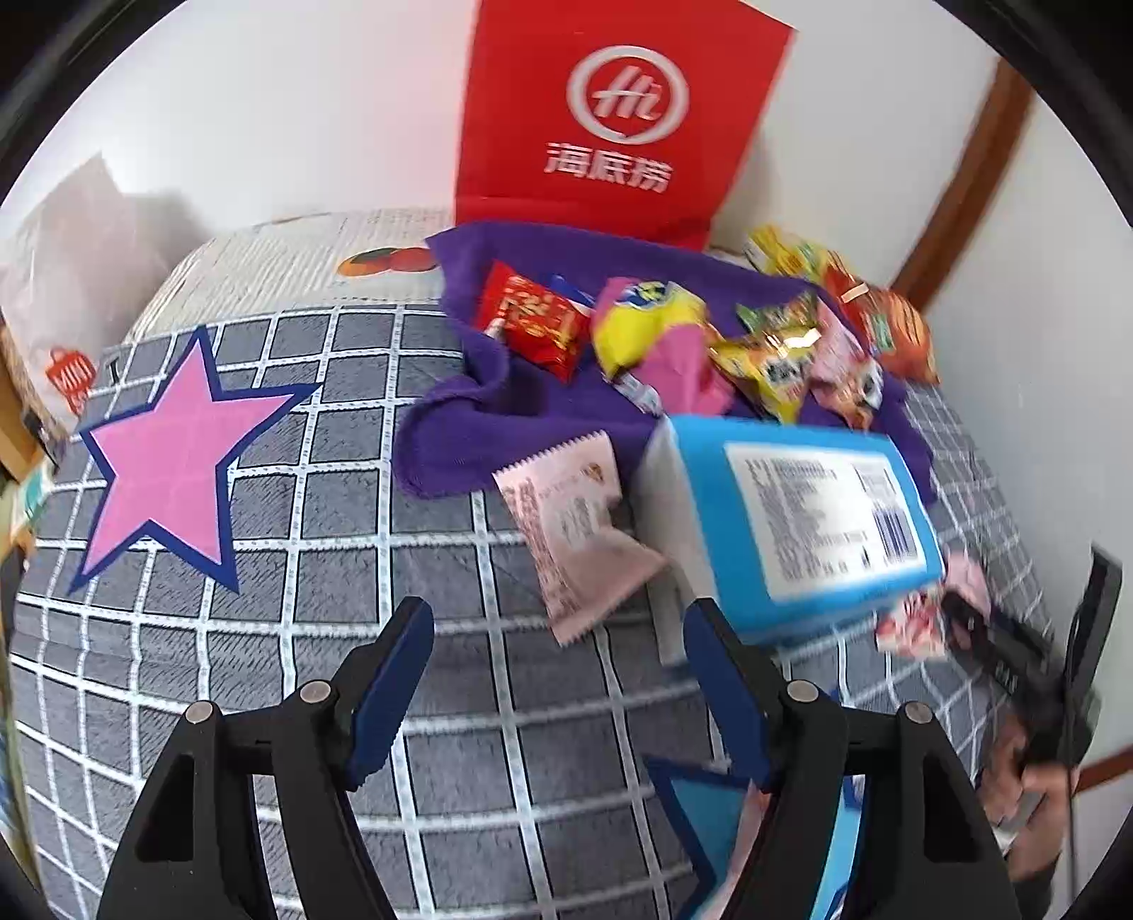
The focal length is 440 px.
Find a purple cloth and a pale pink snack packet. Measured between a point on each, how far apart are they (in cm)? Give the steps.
Purple cloth: pixel (505, 410), depth ≈ 17.5 cm
Pale pink snack packet: pixel (560, 493), depth ≈ 16.5 cm
Difference across the image ≈ 4.1 cm
Depth difference = 17.5 − 16.5 = 1.0 cm
Straight-line distance = √(difference across the image² + depth difference²) = √(4.1² + 1.0²) = 4.2 cm
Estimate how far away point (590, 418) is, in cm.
22.5
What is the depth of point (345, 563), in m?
0.164
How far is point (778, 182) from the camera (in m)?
0.372
